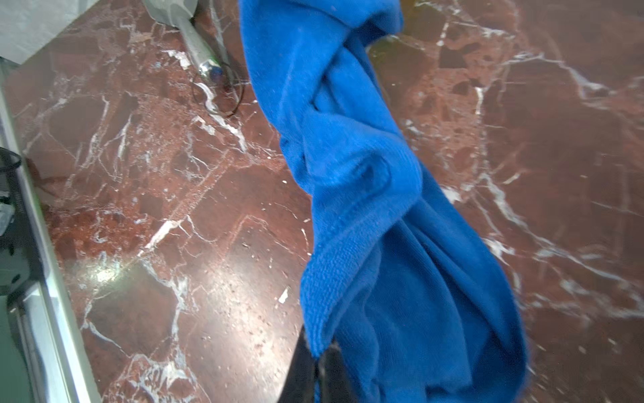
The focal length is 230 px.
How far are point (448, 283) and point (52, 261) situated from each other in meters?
0.392

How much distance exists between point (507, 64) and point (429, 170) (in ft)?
0.401

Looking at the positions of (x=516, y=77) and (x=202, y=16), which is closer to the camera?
(x=516, y=77)

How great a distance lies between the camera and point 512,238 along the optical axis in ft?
0.569

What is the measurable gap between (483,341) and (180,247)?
0.259m

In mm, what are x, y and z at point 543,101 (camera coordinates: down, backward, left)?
(-82, -195, -198)

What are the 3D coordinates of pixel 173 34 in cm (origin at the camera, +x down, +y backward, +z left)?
(-21.3, -30.5, 18.8)

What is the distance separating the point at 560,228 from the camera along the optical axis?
0.555ft

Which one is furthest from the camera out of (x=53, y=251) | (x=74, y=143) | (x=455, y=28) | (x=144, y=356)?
(x=74, y=143)

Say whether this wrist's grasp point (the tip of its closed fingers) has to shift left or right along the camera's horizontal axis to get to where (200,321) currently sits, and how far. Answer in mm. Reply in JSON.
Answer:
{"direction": "left", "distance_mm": 99}

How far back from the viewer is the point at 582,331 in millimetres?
152

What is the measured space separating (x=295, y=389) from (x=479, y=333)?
6.09 inches

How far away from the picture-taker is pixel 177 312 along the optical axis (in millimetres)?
207

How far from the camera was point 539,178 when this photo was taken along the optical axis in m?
0.180

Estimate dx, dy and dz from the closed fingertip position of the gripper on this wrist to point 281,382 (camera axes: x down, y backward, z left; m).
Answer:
(0.081, -0.082, 0.024)

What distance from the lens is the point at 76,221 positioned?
25.5 cm

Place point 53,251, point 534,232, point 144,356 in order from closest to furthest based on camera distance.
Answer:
point 534,232, point 144,356, point 53,251

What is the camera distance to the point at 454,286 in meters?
0.165

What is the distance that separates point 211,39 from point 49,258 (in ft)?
0.987

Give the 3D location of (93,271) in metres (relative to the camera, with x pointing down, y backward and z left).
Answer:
(0.066, -0.234, 0.228)

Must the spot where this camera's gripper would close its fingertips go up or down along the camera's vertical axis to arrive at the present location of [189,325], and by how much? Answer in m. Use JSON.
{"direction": "down", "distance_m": 0.051}

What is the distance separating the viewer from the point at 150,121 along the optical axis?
273mm

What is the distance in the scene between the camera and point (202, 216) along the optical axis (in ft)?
0.744

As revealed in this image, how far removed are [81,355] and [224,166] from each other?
213 millimetres

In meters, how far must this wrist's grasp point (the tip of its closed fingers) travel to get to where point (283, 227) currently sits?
0.121

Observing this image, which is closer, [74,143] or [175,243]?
[175,243]
